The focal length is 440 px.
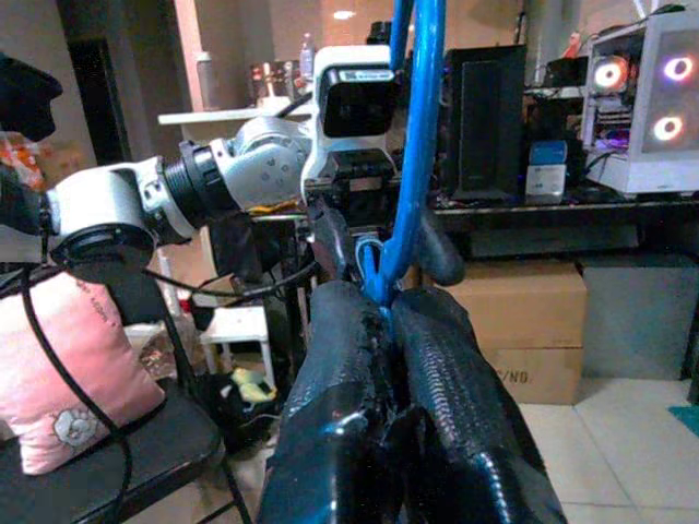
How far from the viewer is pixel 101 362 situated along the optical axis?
0.941m

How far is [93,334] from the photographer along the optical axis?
0.932 m

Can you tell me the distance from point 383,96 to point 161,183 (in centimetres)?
18.4

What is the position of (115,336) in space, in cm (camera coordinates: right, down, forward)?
(-52.1, 17.9, 96.9)

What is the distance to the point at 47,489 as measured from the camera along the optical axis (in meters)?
0.874

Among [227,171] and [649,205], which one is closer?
[227,171]

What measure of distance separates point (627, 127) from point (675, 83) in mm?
250

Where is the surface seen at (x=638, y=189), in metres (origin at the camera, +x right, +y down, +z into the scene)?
(0.800, -0.185, 1.197)

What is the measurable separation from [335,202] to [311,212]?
19 mm

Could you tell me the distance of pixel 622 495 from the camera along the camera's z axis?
1121 millimetres

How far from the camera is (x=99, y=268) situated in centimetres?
31.8

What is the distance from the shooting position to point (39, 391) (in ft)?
2.856

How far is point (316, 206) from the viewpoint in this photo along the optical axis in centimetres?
27.8

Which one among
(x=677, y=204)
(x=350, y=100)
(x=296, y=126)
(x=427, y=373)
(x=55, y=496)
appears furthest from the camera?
(x=677, y=204)

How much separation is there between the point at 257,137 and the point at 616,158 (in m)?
1.258

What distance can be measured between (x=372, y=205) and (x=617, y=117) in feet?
4.721

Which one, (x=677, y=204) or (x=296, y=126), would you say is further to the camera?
(x=677, y=204)

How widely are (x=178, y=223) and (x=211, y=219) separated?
2.5 cm

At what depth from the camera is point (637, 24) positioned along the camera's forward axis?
43.39 inches

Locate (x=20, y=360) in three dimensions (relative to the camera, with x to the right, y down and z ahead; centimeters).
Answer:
(-65.2, 20.7, 86.1)

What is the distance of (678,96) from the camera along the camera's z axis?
3.611ft

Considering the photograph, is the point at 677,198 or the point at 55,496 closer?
the point at 55,496

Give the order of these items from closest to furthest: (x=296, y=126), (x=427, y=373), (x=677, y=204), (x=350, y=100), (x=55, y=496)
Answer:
(x=427, y=373)
(x=350, y=100)
(x=296, y=126)
(x=55, y=496)
(x=677, y=204)
